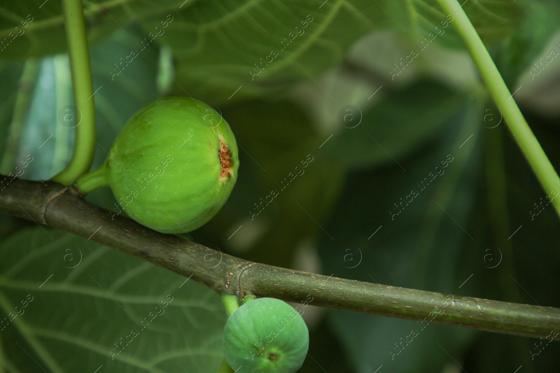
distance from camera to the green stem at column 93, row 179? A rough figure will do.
9 inches
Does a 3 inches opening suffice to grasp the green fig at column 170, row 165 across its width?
Yep
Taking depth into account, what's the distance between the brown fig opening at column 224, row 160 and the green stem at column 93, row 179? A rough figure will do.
2 inches
